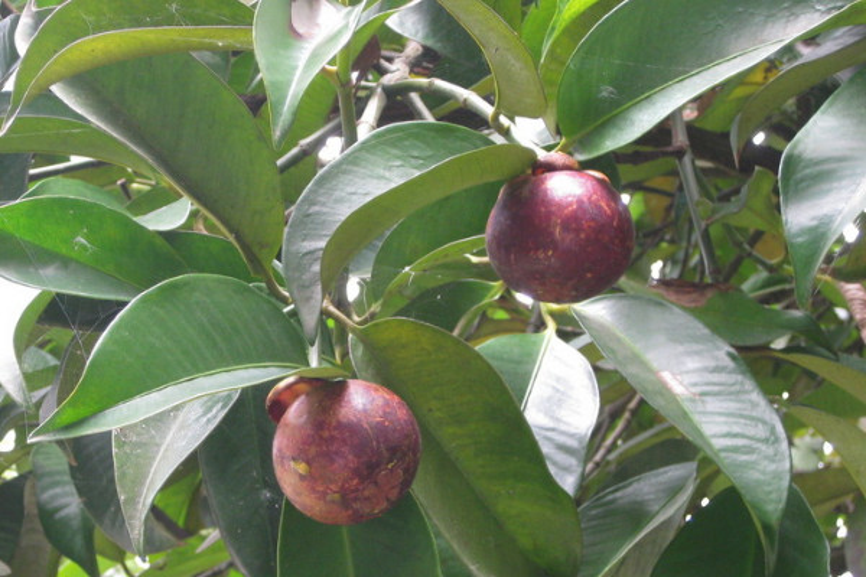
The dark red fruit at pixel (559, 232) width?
60 millimeters
